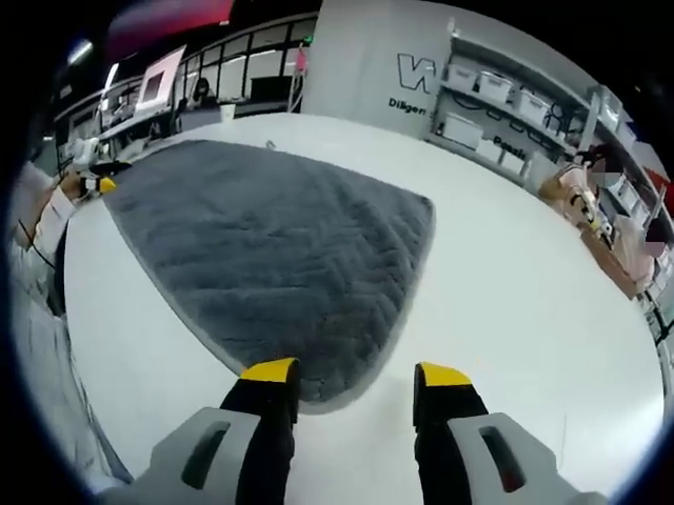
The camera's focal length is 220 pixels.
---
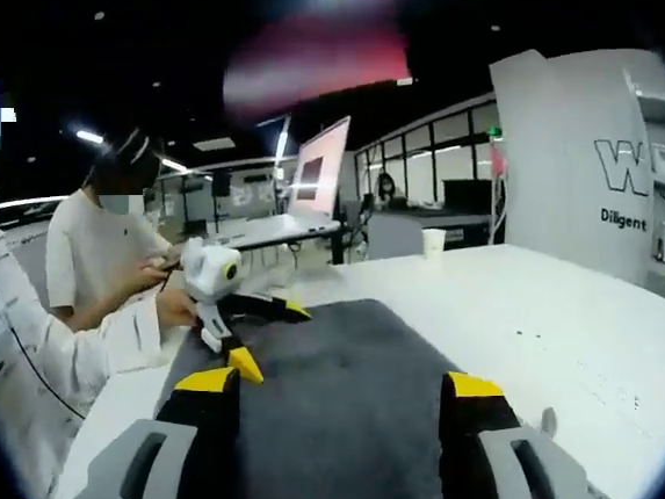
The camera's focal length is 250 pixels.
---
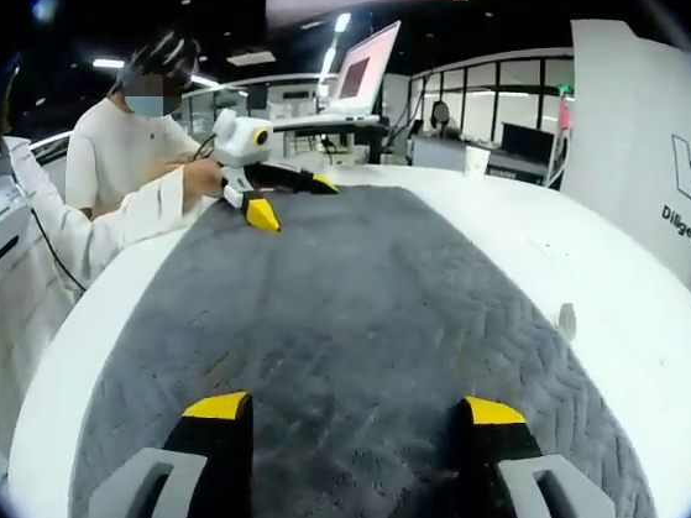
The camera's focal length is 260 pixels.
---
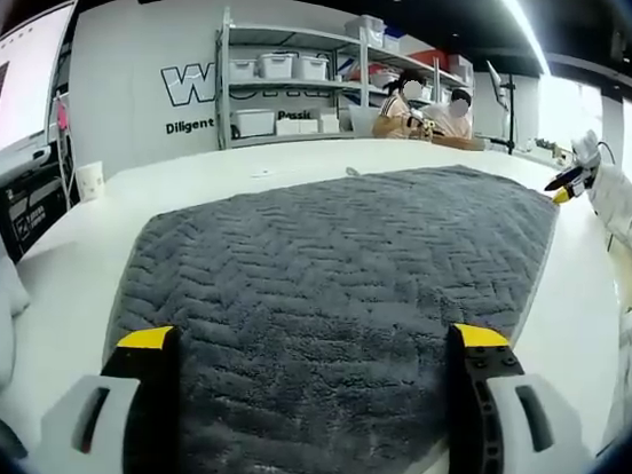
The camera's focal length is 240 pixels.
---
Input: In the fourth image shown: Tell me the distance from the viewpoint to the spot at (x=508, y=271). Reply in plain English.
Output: The image puts the spot at (x=508, y=271) at a depth of 152 mm.
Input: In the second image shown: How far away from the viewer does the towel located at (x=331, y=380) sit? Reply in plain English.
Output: The towel located at (x=331, y=380) sits 240 mm from the camera.
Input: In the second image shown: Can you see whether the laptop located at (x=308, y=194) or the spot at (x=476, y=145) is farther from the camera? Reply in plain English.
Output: Of the laptop located at (x=308, y=194) and the spot at (x=476, y=145), the one with the larger depth is the spot at (x=476, y=145).
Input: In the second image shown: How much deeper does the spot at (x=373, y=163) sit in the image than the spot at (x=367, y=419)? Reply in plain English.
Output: Compared with the spot at (x=367, y=419), the spot at (x=373, y=163) is farther from the lens by 6203 mm.
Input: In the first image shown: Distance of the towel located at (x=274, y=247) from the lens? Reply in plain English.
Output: Relative to the camera, the towel located at (x=274, y=247) sits at a depth of 187 mm.
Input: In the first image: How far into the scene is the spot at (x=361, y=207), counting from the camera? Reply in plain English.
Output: The distance from the camera to the spot at (x=361, y=207) is 265 mm.
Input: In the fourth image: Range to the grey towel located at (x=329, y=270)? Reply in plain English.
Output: The z-distance from the camera to the grey towel located at (x=329, y=270) is 171 mm.
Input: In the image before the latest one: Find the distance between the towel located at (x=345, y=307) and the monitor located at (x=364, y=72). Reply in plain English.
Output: Straight-line distance, the towel located at (x=345, y=307) to the monitor located at (x=364, y=72): 597 mm.
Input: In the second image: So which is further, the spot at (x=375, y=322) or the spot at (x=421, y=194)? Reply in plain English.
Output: Looking at the spot at (x=375, y=322) and the spot at (x=421, y=194), the one further back is the spot at (x=421, y=194).
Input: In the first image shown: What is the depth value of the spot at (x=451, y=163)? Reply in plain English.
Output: The spot at (x=451, y=163) appears at a camera distance of 630 mm.
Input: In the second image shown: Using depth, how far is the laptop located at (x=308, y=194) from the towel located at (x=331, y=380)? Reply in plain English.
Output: Straight-line distance, the laptop located at (x=308, y=194) to the towel located at (x=331, y=380): 510 mm.
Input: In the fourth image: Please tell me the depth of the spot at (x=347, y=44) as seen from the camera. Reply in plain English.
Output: Along the camera's viewing axis, the spot at (x=347, y=44) is 2119 mm out.
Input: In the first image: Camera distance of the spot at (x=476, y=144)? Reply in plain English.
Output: The range from the camera to the spot at (x=476, y=144) is 1705 mm.
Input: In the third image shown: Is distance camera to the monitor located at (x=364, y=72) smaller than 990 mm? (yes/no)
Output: Yes.
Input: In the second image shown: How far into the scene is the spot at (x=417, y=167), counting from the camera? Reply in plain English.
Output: The spot at (x=417, y=167) appears at a camera distance of 4699 mm.
